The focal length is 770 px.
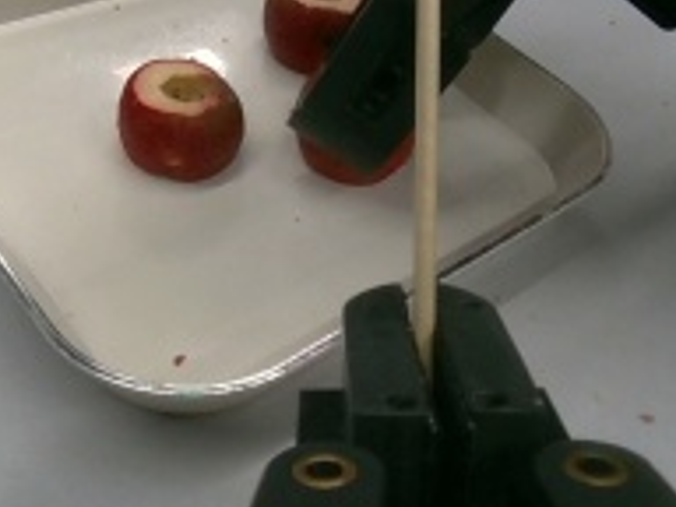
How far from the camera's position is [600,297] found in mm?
185

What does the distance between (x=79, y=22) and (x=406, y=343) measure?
175mm

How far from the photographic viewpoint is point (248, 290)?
16.5 centimetres

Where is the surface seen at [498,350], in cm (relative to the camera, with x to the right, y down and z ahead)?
(1.7, 1.0, 8.0)

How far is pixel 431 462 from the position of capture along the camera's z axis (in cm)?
7.2

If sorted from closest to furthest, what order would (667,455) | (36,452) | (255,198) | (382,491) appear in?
(382,491)
(36,452)
(667,455)
(255,198)

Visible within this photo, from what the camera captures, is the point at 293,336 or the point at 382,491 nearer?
the point at 382,491

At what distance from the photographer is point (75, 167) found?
18.1 cm

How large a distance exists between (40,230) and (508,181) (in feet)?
0.386

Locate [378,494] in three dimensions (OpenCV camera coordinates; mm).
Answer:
(3, 20, 62)

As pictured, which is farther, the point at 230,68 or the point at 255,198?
the point at 230,68

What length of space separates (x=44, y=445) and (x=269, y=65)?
0.128 m

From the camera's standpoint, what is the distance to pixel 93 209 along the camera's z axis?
6.81 inches

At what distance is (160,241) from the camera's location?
170 mm

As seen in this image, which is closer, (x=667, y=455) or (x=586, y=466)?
(x=586, y=466)

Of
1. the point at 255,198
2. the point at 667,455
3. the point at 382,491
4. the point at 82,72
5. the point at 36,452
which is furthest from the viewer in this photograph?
the point at 82,72

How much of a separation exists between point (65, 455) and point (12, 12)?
13.6 centimetres

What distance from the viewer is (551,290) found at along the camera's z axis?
0.184 meters

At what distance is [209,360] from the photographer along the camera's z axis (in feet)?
0.494

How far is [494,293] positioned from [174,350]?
76mm

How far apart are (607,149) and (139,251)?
11.7cm

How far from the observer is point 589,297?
18.5 centimetres

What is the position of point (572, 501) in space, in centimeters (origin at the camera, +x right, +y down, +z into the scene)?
(1.9, 2.0, 6.0)
